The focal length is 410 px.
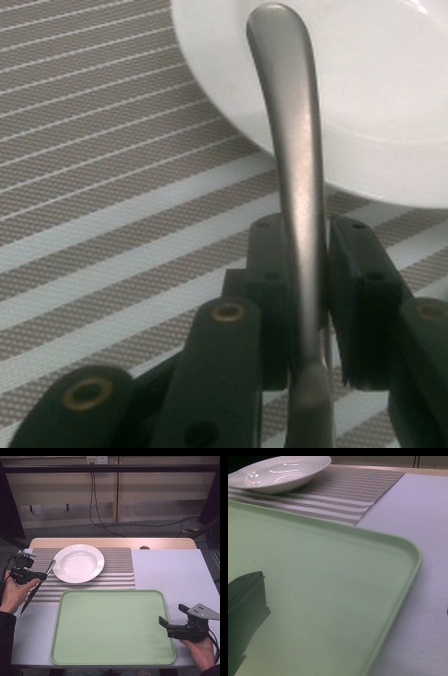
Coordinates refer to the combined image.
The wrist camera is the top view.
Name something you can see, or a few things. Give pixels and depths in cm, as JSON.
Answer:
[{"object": "white plate", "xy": [433, 85], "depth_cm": 20.2}]

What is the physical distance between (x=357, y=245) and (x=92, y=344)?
4.65 inches

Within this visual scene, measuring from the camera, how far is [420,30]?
0.704 feet

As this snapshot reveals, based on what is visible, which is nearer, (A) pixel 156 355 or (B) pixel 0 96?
(A) pixel 156 355

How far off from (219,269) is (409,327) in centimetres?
11.3

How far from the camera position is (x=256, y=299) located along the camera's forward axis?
0.244 feet

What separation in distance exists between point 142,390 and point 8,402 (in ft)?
0.39

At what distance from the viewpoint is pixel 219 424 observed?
1.94 inches

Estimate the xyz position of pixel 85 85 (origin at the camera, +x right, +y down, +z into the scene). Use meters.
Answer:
(-0.067, -0.068, 0.206)

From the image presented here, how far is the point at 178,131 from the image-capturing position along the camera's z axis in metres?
0.20

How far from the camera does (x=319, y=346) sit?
0.291ft

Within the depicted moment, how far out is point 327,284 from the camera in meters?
0.09

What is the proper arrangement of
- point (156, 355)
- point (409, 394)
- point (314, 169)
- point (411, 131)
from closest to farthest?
point (409, 394) < point (314, 169) < point (156, 355) < point (411, 131)

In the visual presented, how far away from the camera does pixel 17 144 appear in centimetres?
19.4

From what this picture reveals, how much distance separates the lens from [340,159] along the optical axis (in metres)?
0.16

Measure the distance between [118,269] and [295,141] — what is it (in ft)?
0.34

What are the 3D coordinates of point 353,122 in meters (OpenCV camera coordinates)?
(0.064, -0.050, 0.193)

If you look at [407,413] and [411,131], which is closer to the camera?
[407,413]
